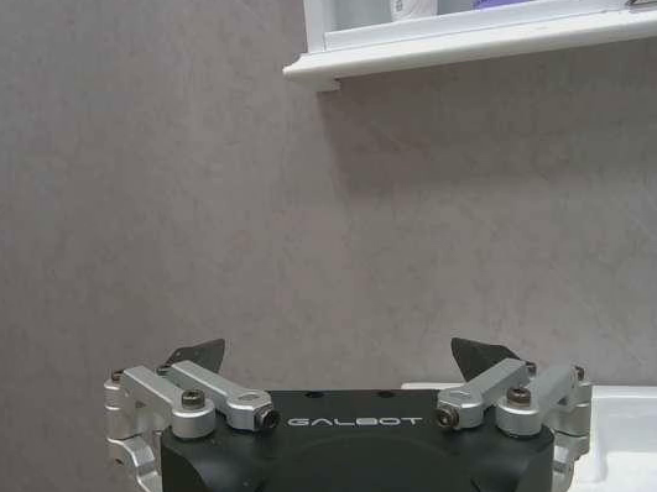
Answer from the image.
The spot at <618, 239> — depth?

21.4 inches

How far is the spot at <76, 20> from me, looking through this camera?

24.5 inches

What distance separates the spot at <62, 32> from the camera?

24.8 inches

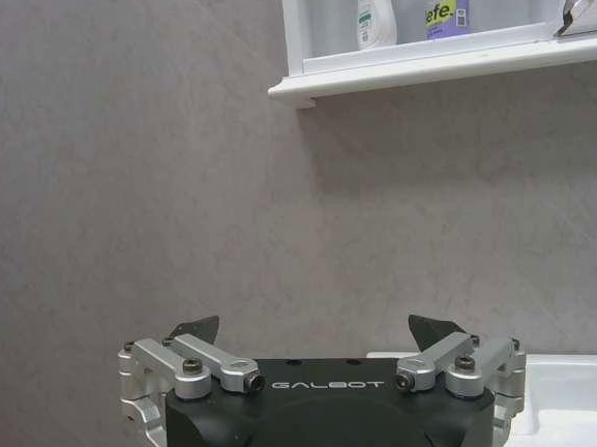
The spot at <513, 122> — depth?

20.6 inches

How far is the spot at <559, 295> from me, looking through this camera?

21.6 inches

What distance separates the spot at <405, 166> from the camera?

22.2 inches

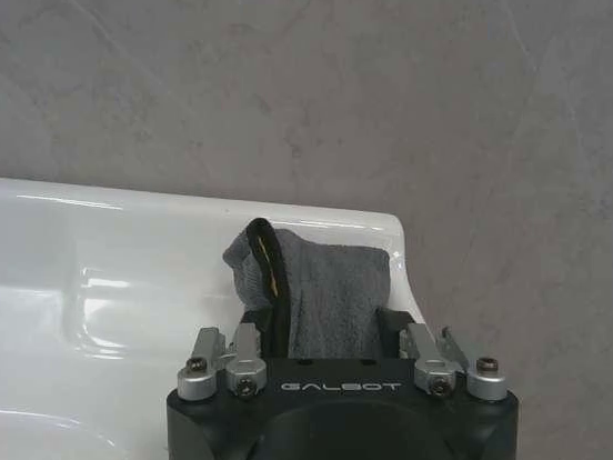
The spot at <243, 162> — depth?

11.9 inches

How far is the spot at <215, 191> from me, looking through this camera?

12.2 inches

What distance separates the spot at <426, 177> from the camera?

13.0 inches

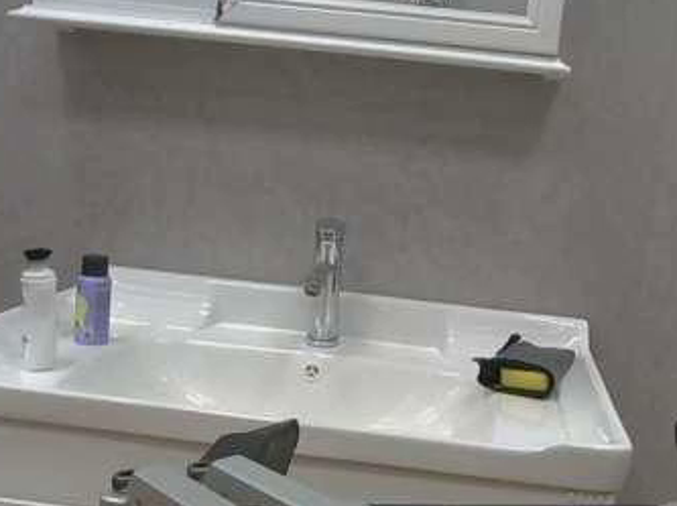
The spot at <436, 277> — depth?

50.0 inches

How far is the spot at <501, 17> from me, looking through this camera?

43.2 inches

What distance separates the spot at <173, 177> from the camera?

52.2 inches

